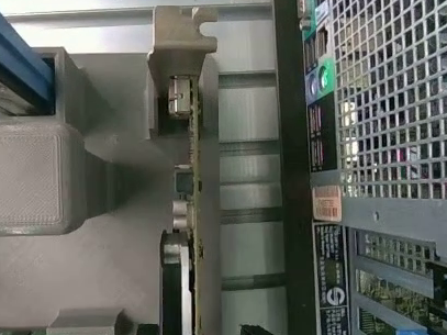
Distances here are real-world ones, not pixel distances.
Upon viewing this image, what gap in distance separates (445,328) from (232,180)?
5.81 inches

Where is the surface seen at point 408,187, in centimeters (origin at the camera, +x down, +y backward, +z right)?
(0.7, -15.2, 6.2)

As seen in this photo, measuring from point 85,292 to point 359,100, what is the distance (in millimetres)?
176

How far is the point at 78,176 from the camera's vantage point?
0.370ft

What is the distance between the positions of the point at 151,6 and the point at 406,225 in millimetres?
189

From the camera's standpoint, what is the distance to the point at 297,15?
0.249 metres

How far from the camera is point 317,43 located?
0.230 m

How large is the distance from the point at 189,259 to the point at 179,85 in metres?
0.070

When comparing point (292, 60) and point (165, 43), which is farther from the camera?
point (292, 60)

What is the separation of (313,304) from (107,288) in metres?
0.118

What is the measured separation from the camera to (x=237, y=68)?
264 millimetres

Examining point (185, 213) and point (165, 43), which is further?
point (185, 213)

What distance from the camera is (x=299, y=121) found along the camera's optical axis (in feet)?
0.814

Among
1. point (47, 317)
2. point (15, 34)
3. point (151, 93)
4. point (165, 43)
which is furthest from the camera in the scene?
point (47, 317)

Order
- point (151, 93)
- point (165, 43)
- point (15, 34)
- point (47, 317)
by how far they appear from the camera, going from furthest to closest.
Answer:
1. point (47, 317)
2. point (151, 93)
3. point (15, 34)
4. point (165, 43)

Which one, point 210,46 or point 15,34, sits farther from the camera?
point 15,34

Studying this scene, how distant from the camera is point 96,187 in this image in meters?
0.195

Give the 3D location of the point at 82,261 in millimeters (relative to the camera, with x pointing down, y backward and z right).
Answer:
(54, -239, -82)

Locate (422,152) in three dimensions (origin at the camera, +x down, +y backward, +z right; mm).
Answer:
(-5, -144, 63)

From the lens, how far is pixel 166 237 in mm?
182

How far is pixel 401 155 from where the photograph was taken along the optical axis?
156 mm

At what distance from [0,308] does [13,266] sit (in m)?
0.026

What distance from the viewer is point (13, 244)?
0.768 feet
